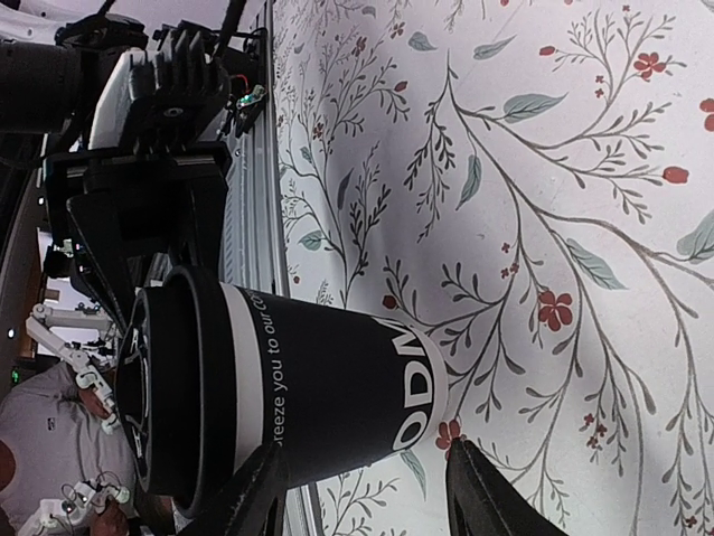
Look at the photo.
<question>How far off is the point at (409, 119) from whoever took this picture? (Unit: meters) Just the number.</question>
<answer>0.209</answer>
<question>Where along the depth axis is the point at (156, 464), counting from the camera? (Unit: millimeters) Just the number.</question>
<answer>90</answer>
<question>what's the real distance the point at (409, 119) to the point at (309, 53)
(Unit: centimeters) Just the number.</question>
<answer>20.4</answer>
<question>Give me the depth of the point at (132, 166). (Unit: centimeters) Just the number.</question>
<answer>15.5</answer>
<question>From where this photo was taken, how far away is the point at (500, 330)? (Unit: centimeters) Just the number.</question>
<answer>14.5</answer>
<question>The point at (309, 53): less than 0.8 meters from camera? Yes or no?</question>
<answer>Yes</answer>
